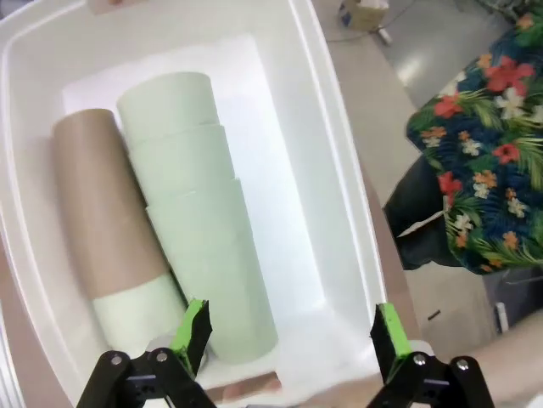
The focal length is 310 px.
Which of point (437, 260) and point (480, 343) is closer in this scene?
point (437, 260)

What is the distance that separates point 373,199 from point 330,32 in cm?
188.0

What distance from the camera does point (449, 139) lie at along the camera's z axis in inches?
18.83

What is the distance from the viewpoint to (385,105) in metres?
1.70

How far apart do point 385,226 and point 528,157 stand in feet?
0.84

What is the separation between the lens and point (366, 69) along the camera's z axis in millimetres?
1773

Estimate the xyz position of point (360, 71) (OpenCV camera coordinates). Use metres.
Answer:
(0.573, -0.923, 1.754)

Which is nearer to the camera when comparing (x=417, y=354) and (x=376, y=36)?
(x=417, y=354)

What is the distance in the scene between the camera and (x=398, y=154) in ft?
5.28

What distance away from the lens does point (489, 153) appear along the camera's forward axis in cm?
40.5

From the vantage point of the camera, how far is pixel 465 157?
1.496ft

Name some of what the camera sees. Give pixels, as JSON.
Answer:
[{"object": "basket", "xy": [334, 162]}, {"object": "tan-brown cup", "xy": [98, 196]}]

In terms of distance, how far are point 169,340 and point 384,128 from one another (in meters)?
1.78

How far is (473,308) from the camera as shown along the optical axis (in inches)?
55.18

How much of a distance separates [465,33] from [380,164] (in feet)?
7.25

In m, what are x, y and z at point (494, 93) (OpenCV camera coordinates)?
(0.354, -0.193, 0.364)

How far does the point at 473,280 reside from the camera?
1452 millimetres

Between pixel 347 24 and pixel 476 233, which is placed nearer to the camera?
pixel 476 233
